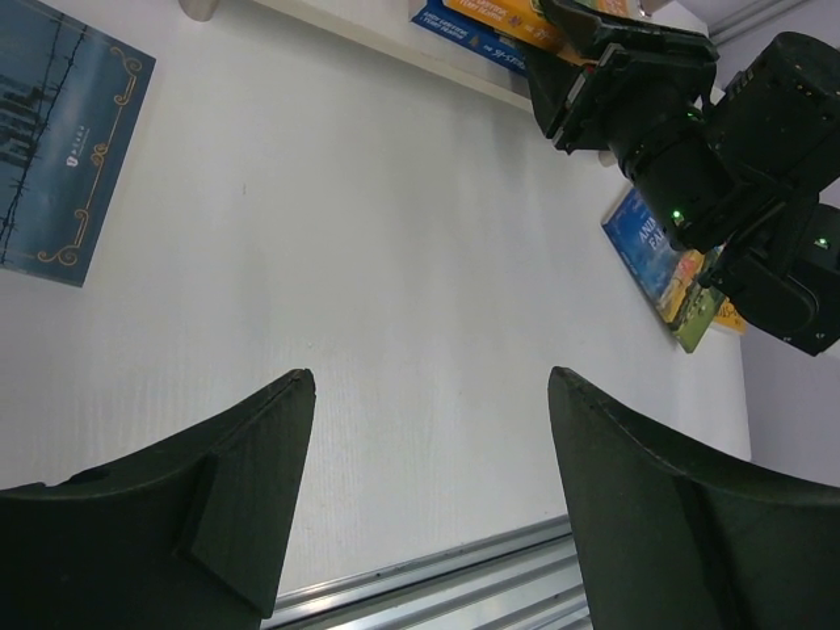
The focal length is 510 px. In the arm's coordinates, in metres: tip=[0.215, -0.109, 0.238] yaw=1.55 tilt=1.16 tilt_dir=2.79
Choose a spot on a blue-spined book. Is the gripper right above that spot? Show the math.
Blue-spined book: pixel (74, 84)
Where the gripper would land: (223, 397)
Gap right in the image ≈ -0.100 m
Gap up in the image ≈ 0.169 m
Image right, in the arm's axes = (cos(yaw), sin(yaw)) = (cos(1.55), sin(1.55)) = (0.021, 1.000)
Image up, in the arm's axes = (-sin(yaw), cos(yaw)) = (-1.000, 0.021)
Move = gap right * image right + gap up * image up = -0.100 * (0.021, 1.000) + 0.169 * (-1.000, 0.021) = (-0.171, -0.096) m
Target = tip + move = (0.215, -0.109) + (-0.171, -0.096) = (0.044, -0.205) m
Distance to move = sqrt((-0.171)^2 + (-0.096)^2) = 0.196 m
Lined up (within 0.02 m)? 0.196 >= 0.02, so no
